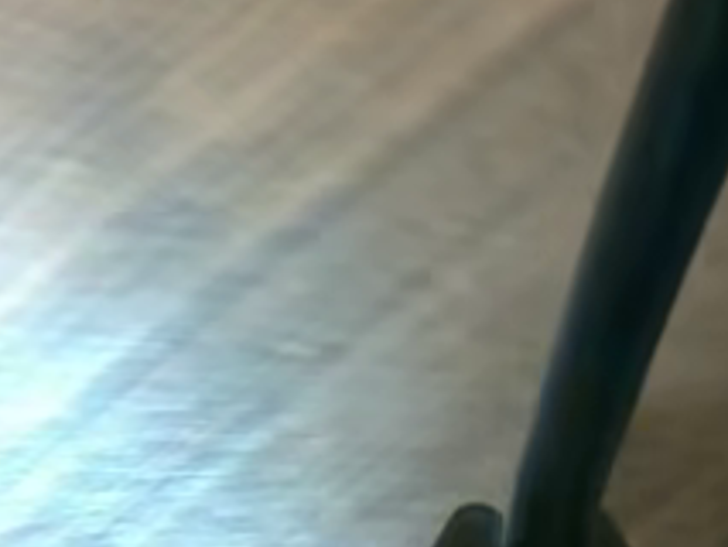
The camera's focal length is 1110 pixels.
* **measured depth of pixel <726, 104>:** 10.1 centimeters
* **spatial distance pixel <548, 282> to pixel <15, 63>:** 6.2 centimeters
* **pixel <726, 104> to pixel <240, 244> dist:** 5.2 centimeters
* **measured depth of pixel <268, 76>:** 11.8 centimeters
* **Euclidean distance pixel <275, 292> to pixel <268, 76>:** 2.2 centimeters
